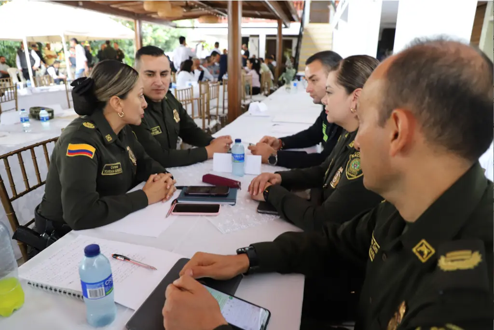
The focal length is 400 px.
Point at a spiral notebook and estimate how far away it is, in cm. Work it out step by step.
Location: (122, 271)
Opposite edges: (19, 271), (182, 256)
Size in pixels = sqrt((182 - 19)^2 + (271 - 256)^2) = 164 px
Real size: about 37.1 cm
Depth = focal length * real size / size in pixels = 400 * 37.1 / 164 = 90.5 cm
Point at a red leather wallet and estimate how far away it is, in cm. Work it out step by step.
Location: (221, 181)
Opposite edges: (202, 177), (240, 185)
Size in pixels = sqrt((240 - 202)^2 + (185 - 177)^2) = 39 px
Real size: about 13.3 cm
Depth = focal length * real size / size in pixels = 400 * 13.3 / 39 = 136.4 cm
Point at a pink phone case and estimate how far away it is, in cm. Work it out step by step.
Location: (194, 212)
Opposite edges: (171, 211), (219, 213)
Size in pixels = sqrt((219 - 171)^2 + (213 - 211)^2) = 48 px
Real size: about 14.0 cm
Depth = focal length * real size / size in pixels = 400 * 14.0 / 48 = 116.7 cm
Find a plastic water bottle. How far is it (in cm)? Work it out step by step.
Location: (97, 287)
Opposite edges: (90, 244), (102, 326)
Size in pixels = sqrt((102 - 90)^2 + (326 - 244)^2) = 83 px
Real size: about 16.1 cm
Depth = focal length * real size / size in pixels = 400 * 16.1 / 83 = 77.6 cm
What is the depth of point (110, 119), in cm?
132.0
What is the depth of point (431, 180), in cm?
67.7
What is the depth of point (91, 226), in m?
1.090
